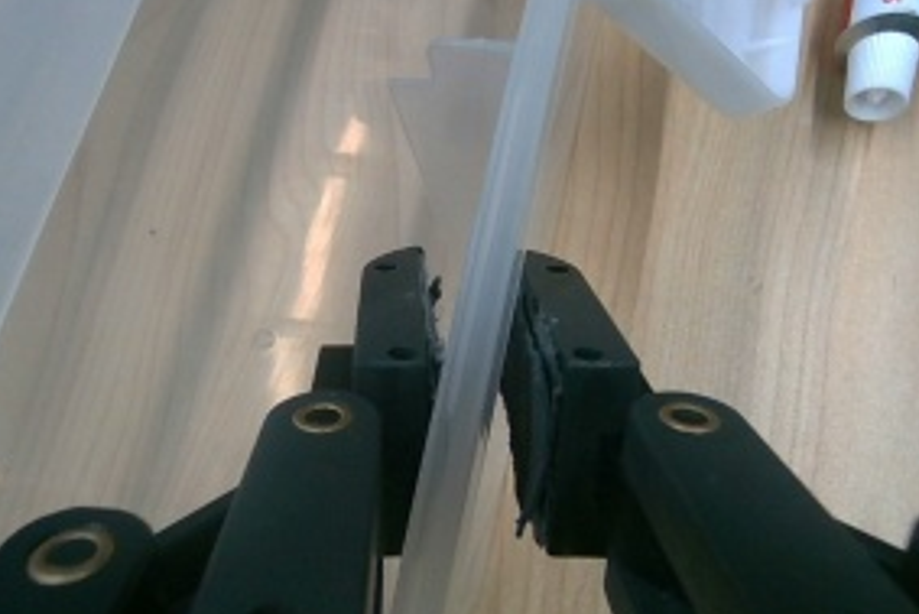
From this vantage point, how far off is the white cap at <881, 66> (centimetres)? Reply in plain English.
The estimated depth of the white cap at <881, 66> from the camera is 16.4 centimetres.
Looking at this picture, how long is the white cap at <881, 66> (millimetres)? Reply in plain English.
At full length, the white cap at <881, 66> measures close to 19 millimetres.
